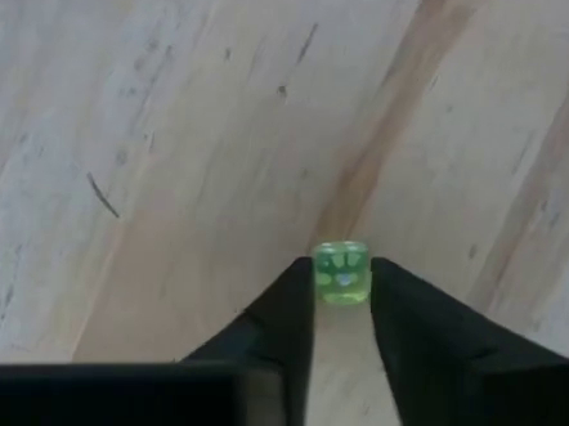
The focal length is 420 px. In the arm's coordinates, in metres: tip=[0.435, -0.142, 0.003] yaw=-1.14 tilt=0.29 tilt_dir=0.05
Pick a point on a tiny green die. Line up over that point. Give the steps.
Tiny green die: at (340, 269)
Where the gripper would land: (340, 271)
Gap right in the image ≈ 0.000 m
Gap up in the image ≈ 0.001 m
Image right, in the arm's axes = (cos(yaw), sin(yaw)) = (cos(-1.14), sin(-1.14)) = (0.418, -0.909)
Image up, in the arm's axes = (-sin(yaw), cos(yaw)) = (0.909, 0.418)
Move = gap right * image right + gap up * image up = 0.000 * (0.418, -0.909) + 0.001 * (0.909, 0.418) = (0.001, 0.000) m
Goal = tip + move = (0.435, -0.142) + (0.001, 0.000) = (0.436, -0.142) m
Distance to move = sqrt(0.001^2 + 0.000^2) = 0.001 m
Lined up before moving (within 0.02 m)? 0.001 < 0.02, so yes
